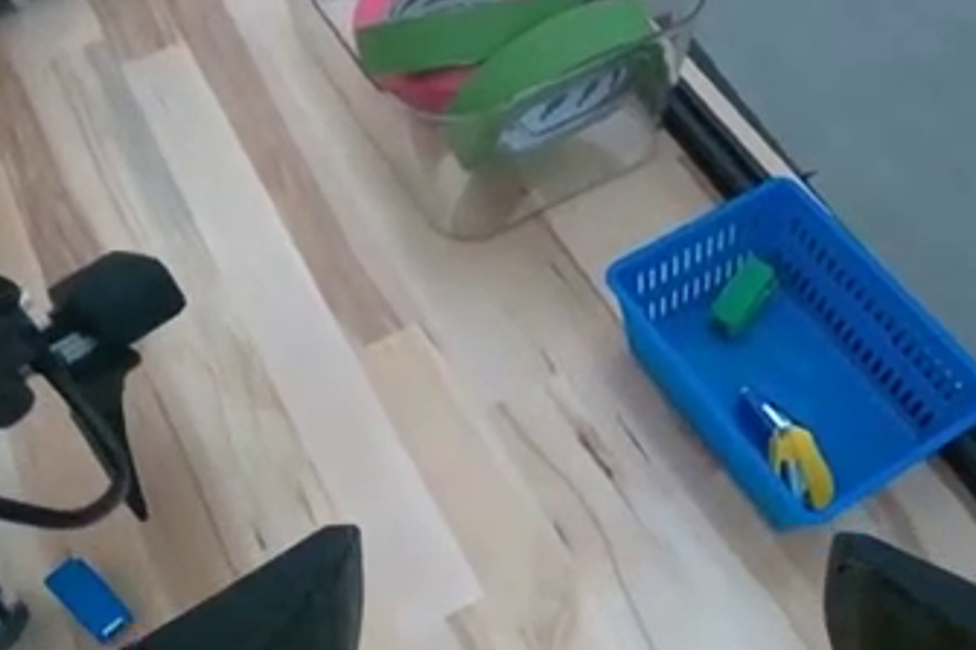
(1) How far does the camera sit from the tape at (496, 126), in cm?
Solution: 47.0 centimetres
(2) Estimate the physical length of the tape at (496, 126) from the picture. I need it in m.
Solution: 0.109 metres
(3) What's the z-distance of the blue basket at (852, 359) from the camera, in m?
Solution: 0.479 metres
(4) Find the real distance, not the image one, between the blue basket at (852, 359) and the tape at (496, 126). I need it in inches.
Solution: 8.4 inches
